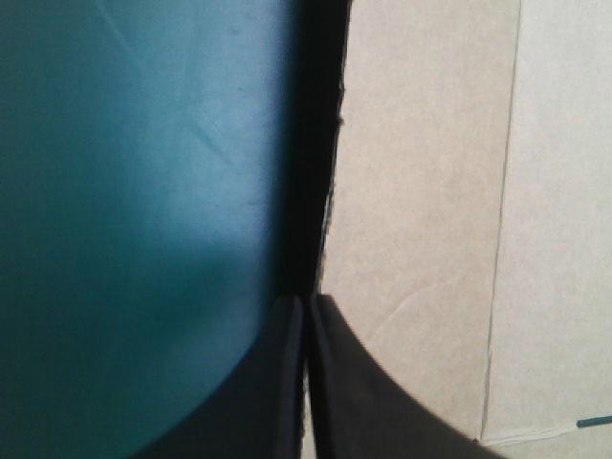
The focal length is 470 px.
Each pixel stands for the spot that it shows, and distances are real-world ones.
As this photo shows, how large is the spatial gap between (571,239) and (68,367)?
21.7 centimetres

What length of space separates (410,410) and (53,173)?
123 mm

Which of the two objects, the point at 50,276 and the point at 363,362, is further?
the point at 50,276

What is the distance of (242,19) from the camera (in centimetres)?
15.8

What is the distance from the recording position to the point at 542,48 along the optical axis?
0.208 metres

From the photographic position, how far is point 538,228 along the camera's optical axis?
0.217 meters

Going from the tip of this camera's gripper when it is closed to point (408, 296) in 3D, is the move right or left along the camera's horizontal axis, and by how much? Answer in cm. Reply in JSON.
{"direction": "right", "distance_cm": 4.2}

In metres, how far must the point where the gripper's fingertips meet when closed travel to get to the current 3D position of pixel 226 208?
0.059

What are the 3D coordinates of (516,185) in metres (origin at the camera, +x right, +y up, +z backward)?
(0.094, 0.009, -0.210)

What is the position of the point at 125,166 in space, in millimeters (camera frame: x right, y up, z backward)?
(-56, 12, -150)

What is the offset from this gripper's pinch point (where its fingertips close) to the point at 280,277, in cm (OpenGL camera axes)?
(-0.9, 0.5, -5.1)

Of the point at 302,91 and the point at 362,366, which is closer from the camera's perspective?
the point at 362,366

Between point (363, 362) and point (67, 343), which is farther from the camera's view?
point (67, 343)

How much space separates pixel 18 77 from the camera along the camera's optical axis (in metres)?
0.138

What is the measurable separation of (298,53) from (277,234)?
0.211 ft

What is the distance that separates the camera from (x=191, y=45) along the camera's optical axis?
15.3 cm

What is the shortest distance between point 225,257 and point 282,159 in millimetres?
40

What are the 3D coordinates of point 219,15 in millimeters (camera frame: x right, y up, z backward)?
(-27, 62, -155)

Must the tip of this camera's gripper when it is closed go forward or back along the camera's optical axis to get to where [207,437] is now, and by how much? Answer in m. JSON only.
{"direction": "back", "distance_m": 0.058}

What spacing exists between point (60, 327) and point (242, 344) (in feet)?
0.193

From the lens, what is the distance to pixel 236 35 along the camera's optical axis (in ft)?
0.518

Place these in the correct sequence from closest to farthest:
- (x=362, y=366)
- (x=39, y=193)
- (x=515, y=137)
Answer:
(x=362, y=366)
(x=39, y=193)
(x=515, y=137)

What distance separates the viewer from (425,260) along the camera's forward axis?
0.195 meters

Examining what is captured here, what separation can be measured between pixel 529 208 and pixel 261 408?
182 millimetres

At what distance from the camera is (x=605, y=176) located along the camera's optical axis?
22.9 cm

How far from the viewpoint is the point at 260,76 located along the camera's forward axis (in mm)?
162

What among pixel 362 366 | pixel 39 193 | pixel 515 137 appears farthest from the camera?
pixel 515 137
